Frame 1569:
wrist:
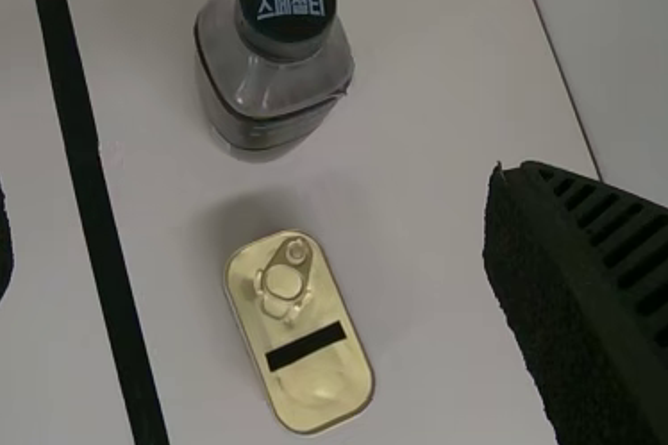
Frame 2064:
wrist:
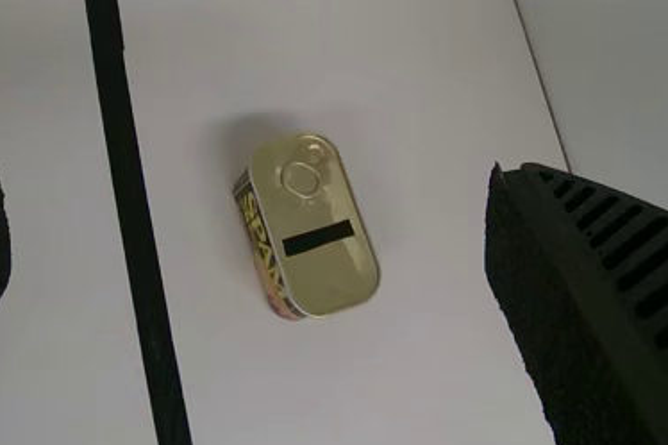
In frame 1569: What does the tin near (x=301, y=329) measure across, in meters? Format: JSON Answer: {"answer_m": 0.055}
